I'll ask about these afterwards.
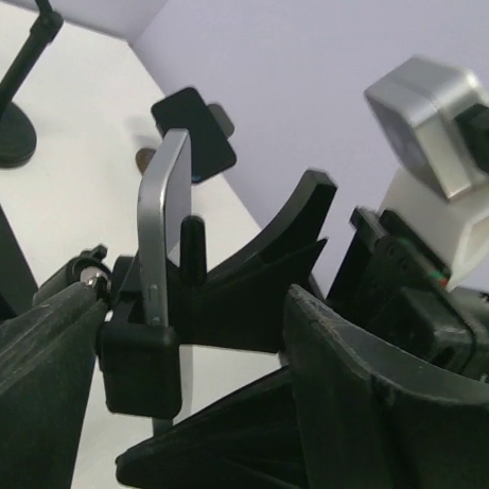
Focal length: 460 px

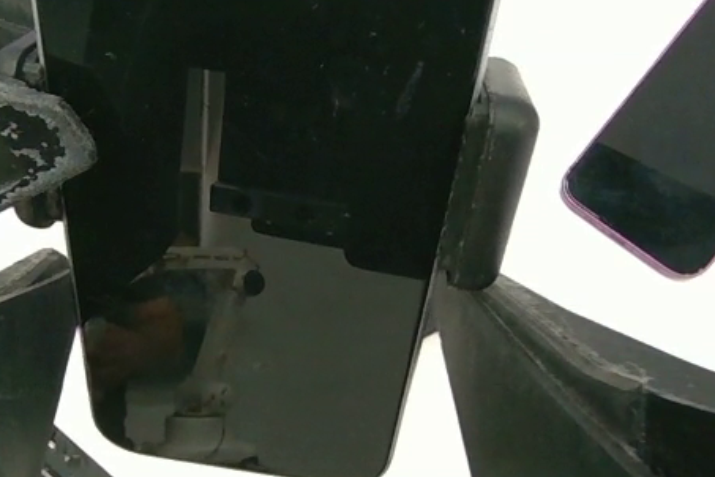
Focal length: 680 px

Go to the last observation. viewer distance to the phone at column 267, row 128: 110 mm
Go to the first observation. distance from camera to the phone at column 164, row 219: 138 mm
